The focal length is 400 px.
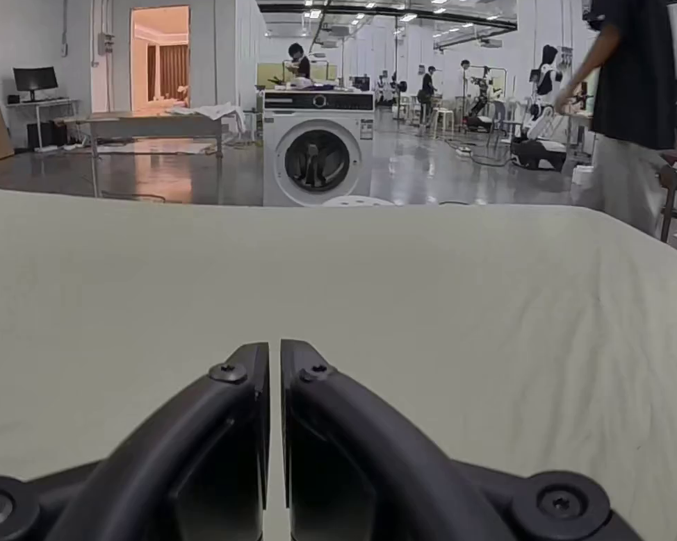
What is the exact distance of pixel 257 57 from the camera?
6960 mm

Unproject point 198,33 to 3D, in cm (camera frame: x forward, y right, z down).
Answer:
(564.7, -239.2, -404.5)

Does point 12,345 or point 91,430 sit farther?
point 12,345

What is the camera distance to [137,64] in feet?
19.237

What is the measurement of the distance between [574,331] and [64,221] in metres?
0.995

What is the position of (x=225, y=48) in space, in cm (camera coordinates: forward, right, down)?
(585.8, -192.0, -379.4)

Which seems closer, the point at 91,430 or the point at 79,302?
the point at 91,430

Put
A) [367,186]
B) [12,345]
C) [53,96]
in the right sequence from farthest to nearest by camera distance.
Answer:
[53,96] > [367,186] > [12,345]

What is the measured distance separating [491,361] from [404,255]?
1.024 feet

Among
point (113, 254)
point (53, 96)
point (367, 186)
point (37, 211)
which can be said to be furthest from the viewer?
point (53, 96)

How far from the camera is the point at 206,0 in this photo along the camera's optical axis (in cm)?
540.3

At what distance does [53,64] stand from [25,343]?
704.6 cm

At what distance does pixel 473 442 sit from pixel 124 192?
337.4 centimetres

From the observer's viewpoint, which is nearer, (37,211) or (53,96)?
(37,211)

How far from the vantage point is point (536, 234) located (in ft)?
2.749

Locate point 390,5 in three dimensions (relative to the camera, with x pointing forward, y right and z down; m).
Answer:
(6.983, 1.271, -5.447)

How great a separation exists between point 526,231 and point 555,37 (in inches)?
279.64

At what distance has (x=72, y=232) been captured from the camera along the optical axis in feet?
2.329

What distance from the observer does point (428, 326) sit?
52.0cm

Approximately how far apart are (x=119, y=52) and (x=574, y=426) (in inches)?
302.11

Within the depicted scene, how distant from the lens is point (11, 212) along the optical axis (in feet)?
2.482

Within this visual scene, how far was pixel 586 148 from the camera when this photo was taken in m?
5.690

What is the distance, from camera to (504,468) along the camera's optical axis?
0.315m
